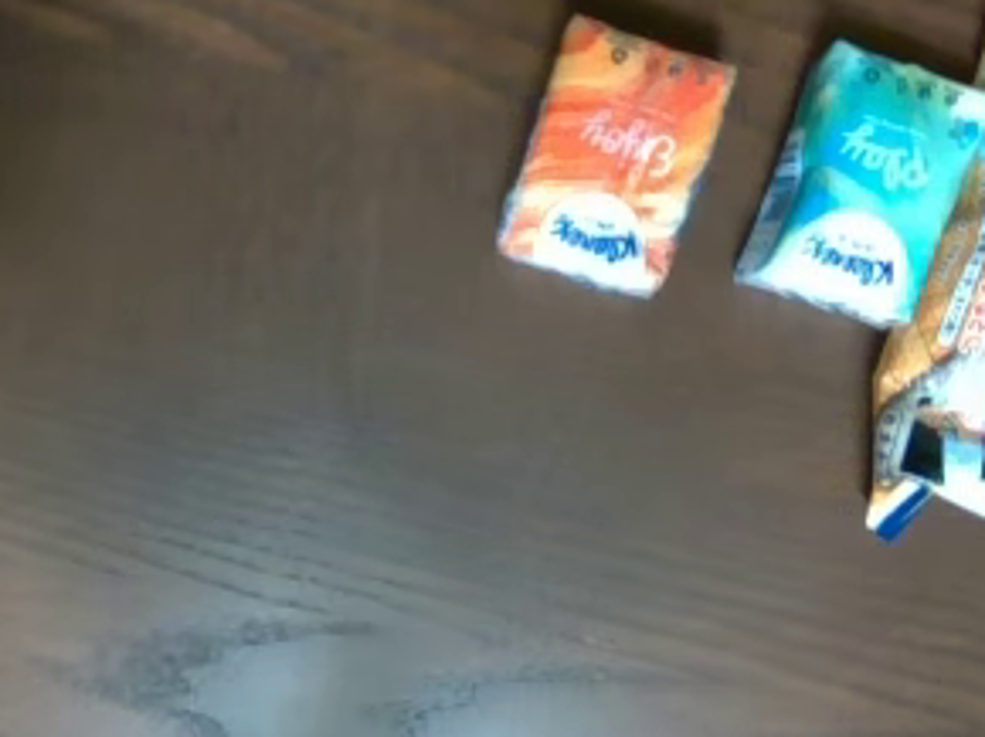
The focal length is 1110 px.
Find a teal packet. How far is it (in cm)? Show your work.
Position in the image: (891, 123)
Edges: (820, 304), (910, 66)
Size in pixels = √((910 - 820)² + (304 - 66)²) = 254 px
Actual size ≈ 7.4 cm
Distance from the camera = focal length · actual size / size in pixels = 1110 · 7.4 / 254 = 32.3 cm
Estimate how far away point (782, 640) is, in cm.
38.0
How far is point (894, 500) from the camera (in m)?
0.351
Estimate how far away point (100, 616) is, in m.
0.390
